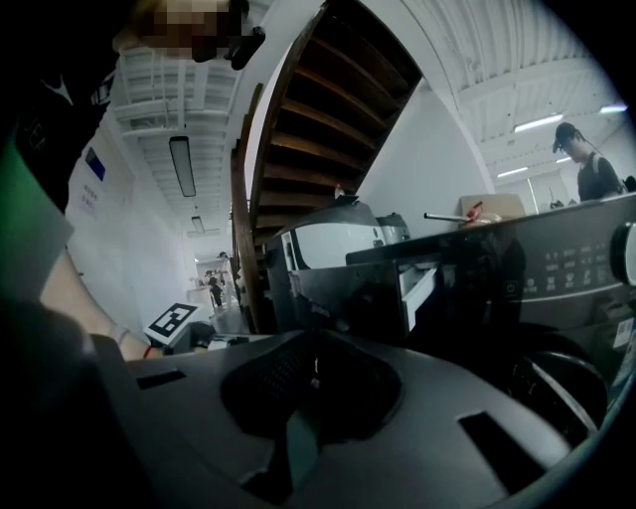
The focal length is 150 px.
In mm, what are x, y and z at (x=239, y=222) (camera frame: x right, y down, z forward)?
(-822, -356, 1444)

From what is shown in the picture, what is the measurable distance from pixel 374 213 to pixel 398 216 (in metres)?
0.52

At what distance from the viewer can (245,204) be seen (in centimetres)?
147.6

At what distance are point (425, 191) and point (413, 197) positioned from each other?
0.453 feet

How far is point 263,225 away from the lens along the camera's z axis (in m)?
1.53

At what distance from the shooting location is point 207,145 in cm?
143.7

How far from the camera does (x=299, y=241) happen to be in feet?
2.21

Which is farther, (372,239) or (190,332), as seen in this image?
(372,239)

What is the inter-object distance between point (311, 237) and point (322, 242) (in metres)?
0.06

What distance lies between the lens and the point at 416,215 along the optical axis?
4.517ft

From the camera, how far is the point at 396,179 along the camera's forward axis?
4.762ft

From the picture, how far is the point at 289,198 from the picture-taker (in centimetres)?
149.6

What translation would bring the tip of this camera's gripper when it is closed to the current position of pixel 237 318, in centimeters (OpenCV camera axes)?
(-163.6, 120.9, 257.2)

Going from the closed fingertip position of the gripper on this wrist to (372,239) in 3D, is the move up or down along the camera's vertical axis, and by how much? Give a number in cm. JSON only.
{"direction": "up", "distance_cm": 13.1}

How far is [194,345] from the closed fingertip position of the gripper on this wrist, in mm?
132

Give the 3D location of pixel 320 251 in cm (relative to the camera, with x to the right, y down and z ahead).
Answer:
(0.8, -2.1, 62.0)

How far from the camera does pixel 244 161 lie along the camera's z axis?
133.6cm

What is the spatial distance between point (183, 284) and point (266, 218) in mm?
2855

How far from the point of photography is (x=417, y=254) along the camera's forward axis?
19.5 cm

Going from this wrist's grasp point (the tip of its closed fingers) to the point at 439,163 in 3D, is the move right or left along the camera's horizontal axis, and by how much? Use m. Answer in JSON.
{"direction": "right", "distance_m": 1.197}

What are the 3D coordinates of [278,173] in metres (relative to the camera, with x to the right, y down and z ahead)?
(-0.352, -0.734, 1.206)

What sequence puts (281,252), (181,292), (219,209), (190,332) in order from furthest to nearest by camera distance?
(219,209) → (181,292) → (281,252) → (190,332)

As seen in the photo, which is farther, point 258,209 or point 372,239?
point 258,209

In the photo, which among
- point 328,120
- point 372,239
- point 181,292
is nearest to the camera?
point 372,239

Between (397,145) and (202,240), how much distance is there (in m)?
5.16

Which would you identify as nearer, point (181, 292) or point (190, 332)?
point (190, 332)

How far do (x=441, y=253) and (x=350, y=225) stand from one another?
0.45 meters
